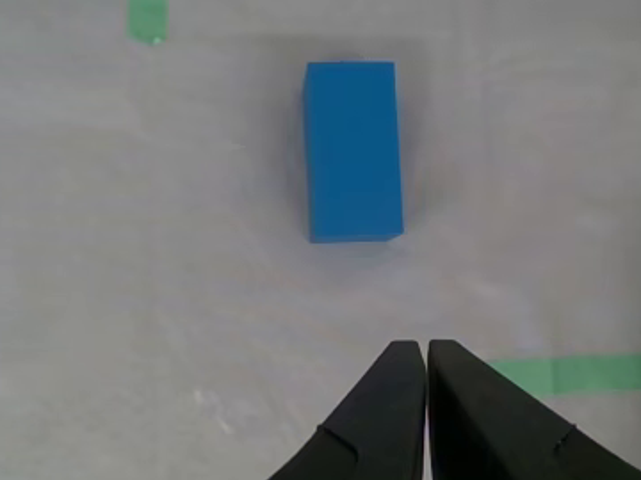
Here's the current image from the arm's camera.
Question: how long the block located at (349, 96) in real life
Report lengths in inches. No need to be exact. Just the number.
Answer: 3

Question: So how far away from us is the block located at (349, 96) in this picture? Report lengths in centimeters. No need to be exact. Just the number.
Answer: 31

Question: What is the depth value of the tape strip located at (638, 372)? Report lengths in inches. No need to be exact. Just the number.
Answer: 14

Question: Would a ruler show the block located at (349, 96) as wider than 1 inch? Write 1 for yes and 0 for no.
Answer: 1

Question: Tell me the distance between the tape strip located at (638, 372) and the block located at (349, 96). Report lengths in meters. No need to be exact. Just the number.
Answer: 0.21

